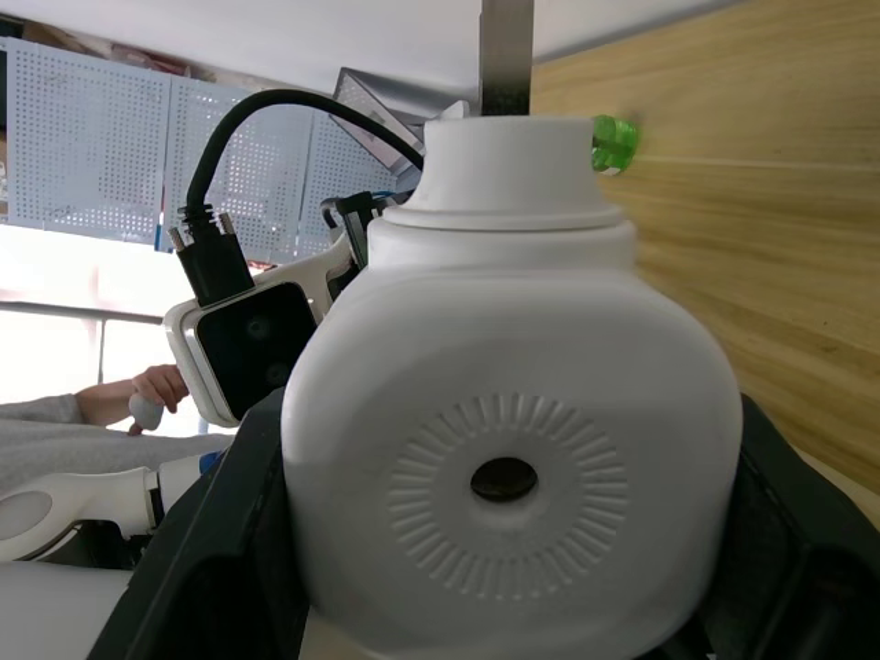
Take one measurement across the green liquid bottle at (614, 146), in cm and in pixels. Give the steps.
Real span ≈ 4.4 cm
Opposite edges: (614, 174), (616, 119)
Apparent span = sqrt((616 - 614)^2 + (174 - 119)^2) = 55 px
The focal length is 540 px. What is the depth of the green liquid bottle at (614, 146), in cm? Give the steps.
Depth = focal length * real span / apparent span = 540 * 4.4 / 55 = 43.2 cm
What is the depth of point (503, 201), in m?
0.07
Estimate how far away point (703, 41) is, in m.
0.39
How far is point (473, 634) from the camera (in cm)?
7.2
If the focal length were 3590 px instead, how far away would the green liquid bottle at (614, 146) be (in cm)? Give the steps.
Depth = focal length * real span / apparent span = 3590 * 4.4 / 55 = 287.2 cm
